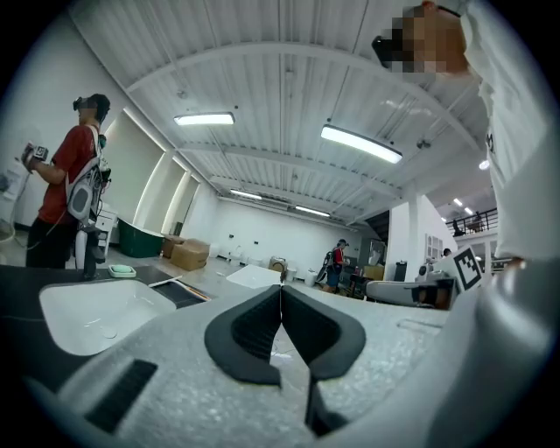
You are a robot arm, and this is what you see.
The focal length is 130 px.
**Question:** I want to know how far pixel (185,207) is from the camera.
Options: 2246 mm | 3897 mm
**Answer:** 3897 mm

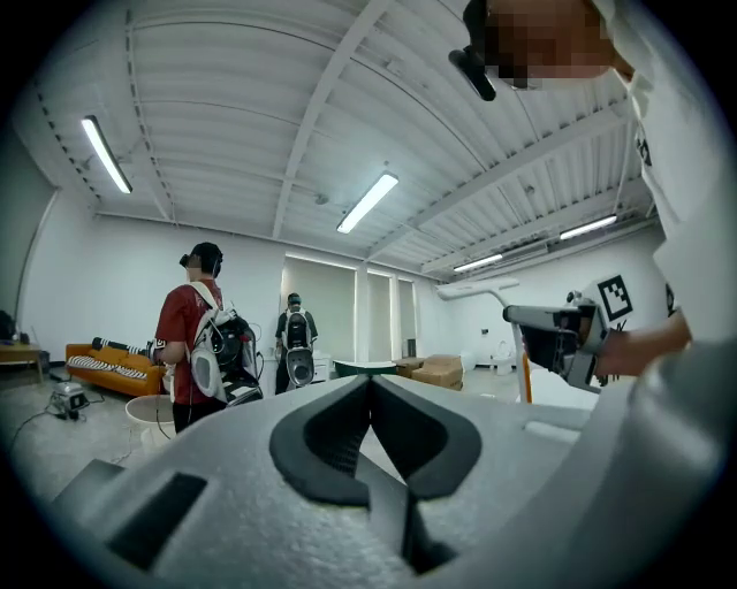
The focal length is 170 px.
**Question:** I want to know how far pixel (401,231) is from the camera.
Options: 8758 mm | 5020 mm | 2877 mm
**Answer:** 2877 mm

